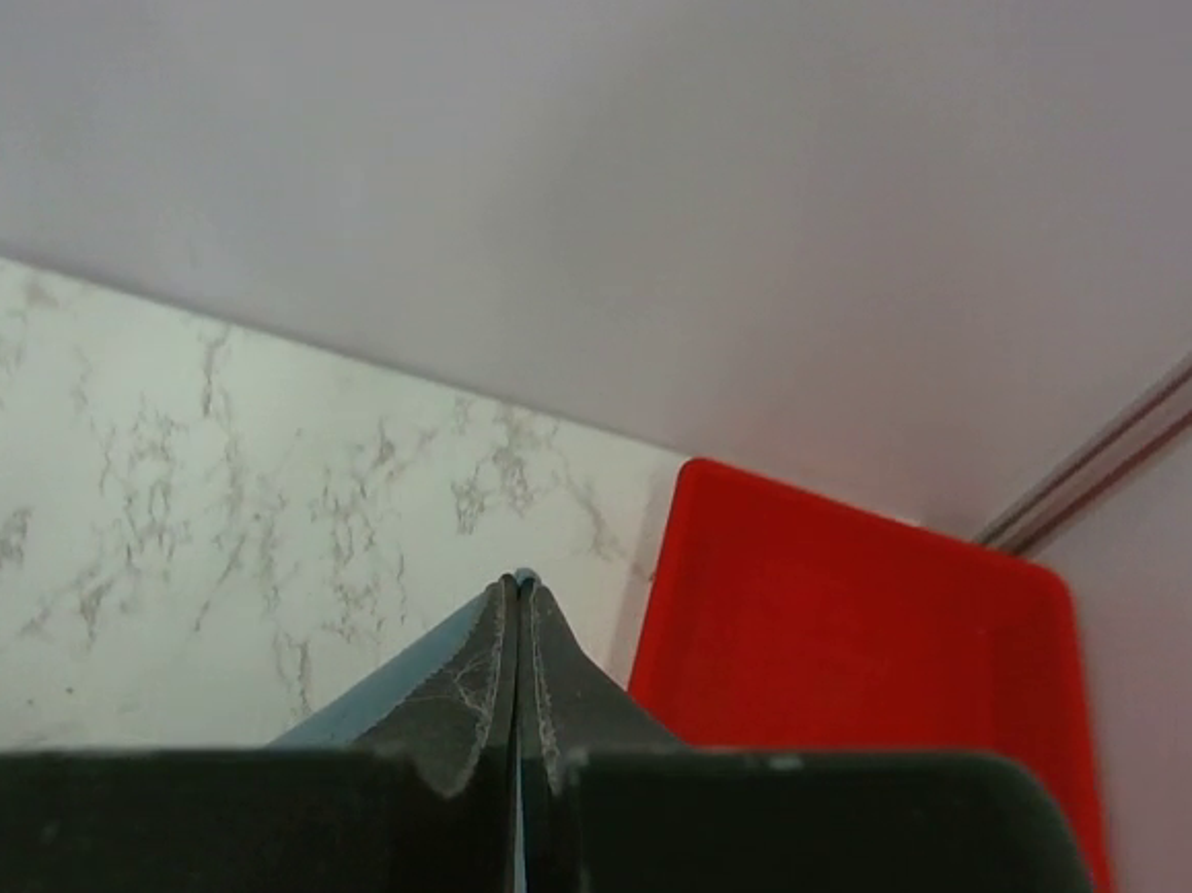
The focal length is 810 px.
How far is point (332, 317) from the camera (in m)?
0.669
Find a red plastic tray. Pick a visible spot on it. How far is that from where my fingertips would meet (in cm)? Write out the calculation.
Where the fingertips would meet: at (519, 608), depth ≈ 14.9 cm
Red plastic tray: at (814, 622), depth ≈ 61.0 cm
Ahead = object depth - fingertip depth = 61.0 - 14.9 = 46.1 cm
Right of the fingertips ≈ 21.8 cm
Down from the fingertips ≈ 7.6 cm
Distance = √(ahead² + right² + down²) = √(46.1² + 21.8² + 7.6²) = 51.6 cm
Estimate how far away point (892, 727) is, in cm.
57.1
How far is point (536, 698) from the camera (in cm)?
9.3
